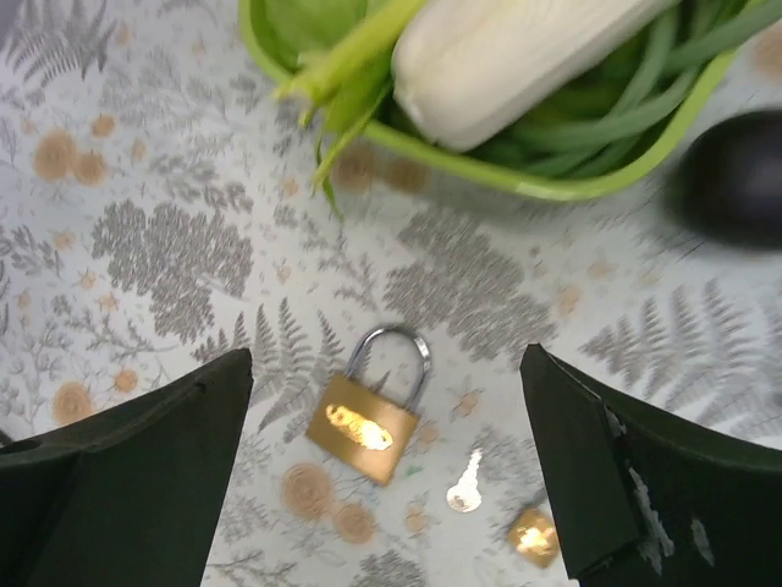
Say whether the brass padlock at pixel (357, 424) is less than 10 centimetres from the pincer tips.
no

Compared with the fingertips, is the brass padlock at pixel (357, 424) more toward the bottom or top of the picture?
bottom

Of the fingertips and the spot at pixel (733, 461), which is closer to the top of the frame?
the fingertips

